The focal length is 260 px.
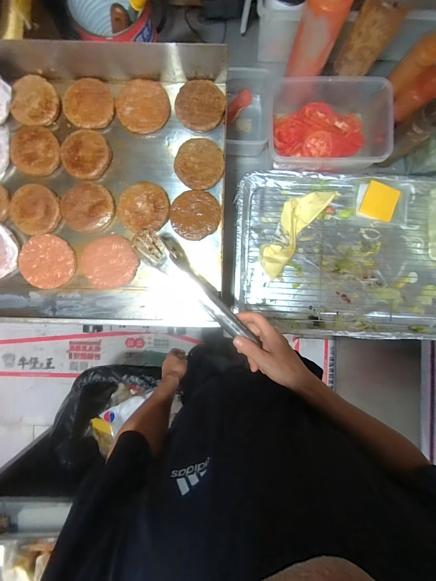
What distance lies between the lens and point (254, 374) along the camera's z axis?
1.337 ft

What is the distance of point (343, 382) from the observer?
4.250 feet

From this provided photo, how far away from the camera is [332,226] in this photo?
2.124 ft

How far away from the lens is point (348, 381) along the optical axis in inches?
49.60

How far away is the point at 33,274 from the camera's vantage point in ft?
1.617

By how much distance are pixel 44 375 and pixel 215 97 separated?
4.760 ft

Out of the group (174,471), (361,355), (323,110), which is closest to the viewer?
(174,471)

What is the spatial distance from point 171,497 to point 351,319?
0.567 meters

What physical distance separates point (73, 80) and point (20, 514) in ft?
3.016

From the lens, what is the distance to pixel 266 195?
0.655 m

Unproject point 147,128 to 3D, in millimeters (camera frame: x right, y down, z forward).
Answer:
(-133, -305, 496)

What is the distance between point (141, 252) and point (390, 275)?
59.5 centimetres

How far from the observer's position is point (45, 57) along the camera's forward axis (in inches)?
18.30

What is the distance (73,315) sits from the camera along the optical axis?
0.509 metres

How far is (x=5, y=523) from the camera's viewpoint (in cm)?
58.8

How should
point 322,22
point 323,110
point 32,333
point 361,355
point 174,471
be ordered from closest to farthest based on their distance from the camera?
1. point 174,471
2. point 322,22
3. point 323,110
4. point 361,355
5. point 32,333

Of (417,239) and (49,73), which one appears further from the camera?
(417,239)

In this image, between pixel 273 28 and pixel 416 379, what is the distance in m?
1.020

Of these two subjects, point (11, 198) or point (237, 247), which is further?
point (237, 247)

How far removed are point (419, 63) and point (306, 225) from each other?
350 millimetres

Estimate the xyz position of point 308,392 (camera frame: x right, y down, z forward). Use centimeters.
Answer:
(12.5, 14.1, 36.7)

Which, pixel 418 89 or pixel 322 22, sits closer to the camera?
pixel 322 22

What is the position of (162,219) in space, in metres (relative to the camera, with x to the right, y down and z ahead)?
(-0.104, -0.133, 0.493)
